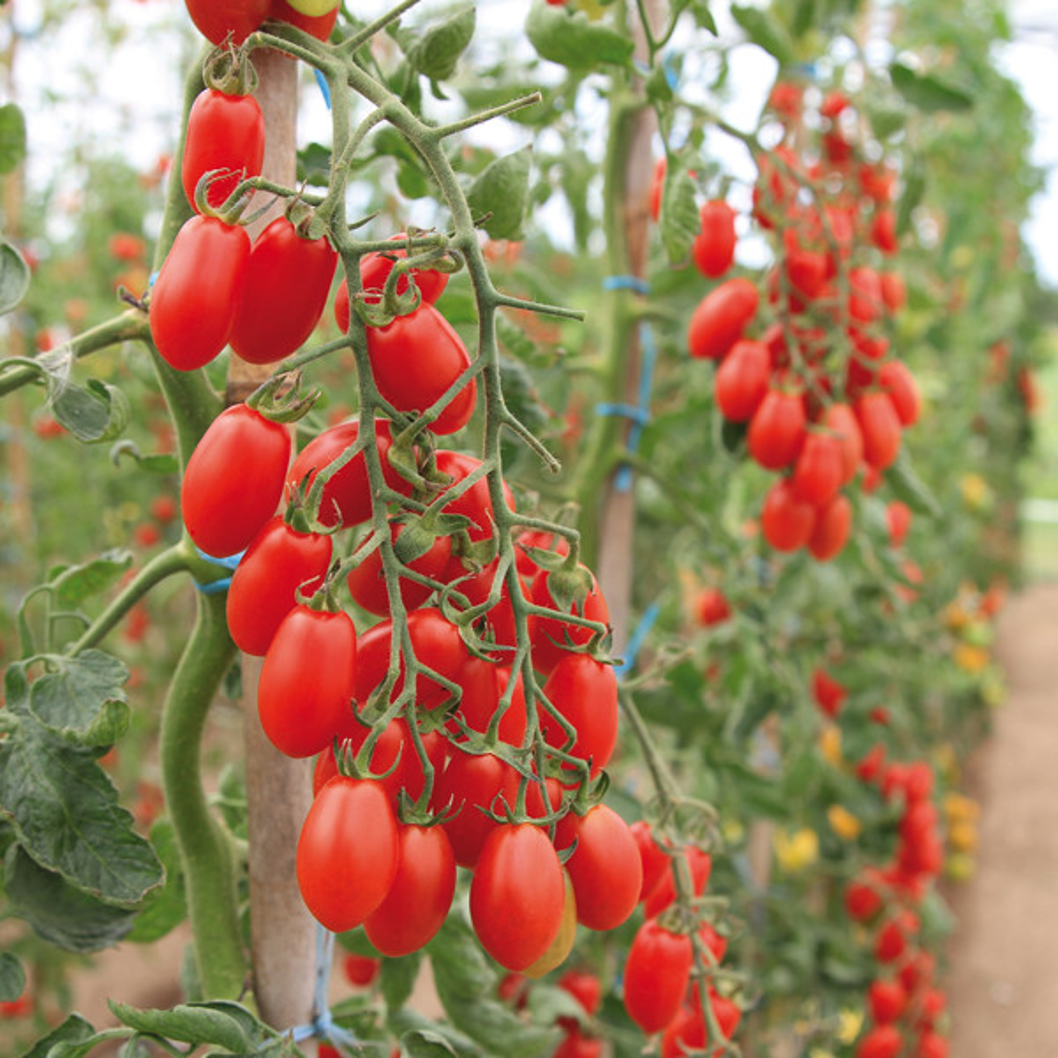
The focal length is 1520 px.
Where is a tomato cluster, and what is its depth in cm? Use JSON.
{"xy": [810, 328], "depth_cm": 67.2}
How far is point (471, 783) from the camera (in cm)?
38.4
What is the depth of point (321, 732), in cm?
37.3
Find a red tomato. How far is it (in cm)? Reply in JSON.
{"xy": [346, 852], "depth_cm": 36.2}
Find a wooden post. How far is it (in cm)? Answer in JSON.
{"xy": [261, 757], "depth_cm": 46.1}
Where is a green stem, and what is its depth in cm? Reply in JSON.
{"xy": [194, 806], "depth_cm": 48.1}
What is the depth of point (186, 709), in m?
0.470
